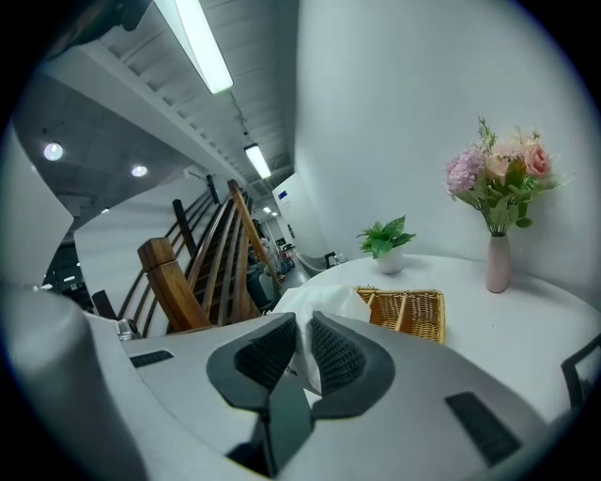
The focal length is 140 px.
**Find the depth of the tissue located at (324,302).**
114 millimetres

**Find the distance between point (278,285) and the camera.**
2770 millimetres

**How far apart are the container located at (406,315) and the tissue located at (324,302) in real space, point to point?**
224 millimetres

